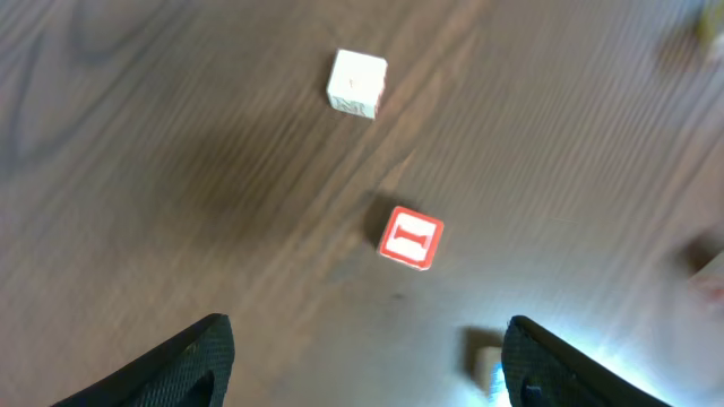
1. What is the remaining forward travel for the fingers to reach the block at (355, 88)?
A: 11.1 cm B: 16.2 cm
B: 16.2 cm
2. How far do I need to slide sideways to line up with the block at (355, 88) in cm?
left: 0.5 cm
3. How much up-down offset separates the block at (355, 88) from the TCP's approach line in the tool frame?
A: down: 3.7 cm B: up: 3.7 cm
B: up: 3.7 cm
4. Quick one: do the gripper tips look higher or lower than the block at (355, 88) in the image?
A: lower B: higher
A: lower
